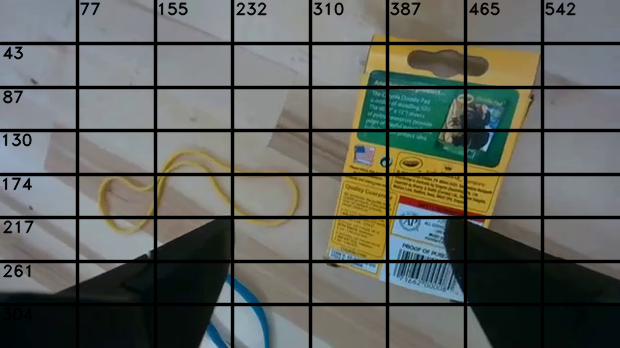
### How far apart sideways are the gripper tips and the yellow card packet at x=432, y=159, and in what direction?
From here, 4.4 centimeters right.

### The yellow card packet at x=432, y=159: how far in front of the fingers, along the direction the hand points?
The yellow card packet at x=432, y=159 is 3.8 centimeters ahead.

